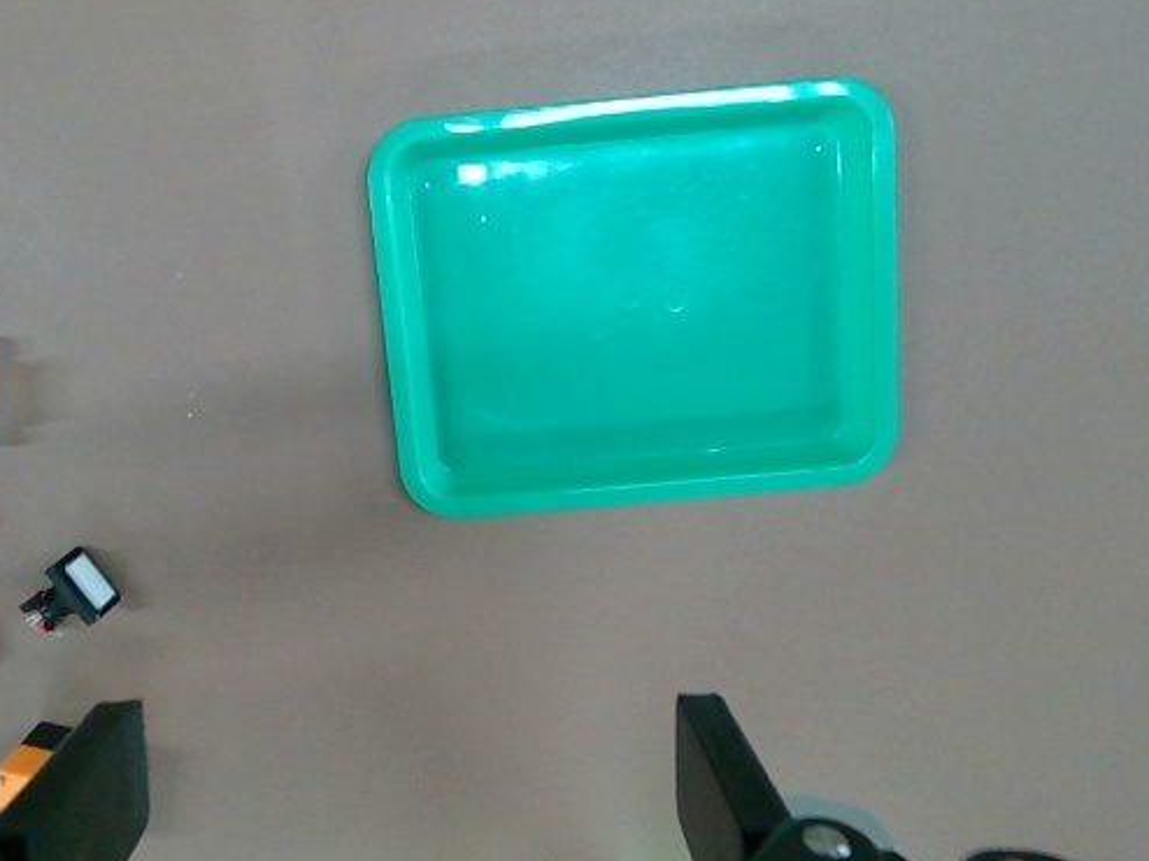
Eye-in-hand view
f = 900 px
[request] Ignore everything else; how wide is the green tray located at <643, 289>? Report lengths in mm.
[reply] 333
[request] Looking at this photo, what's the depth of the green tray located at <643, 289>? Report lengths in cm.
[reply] 60.7
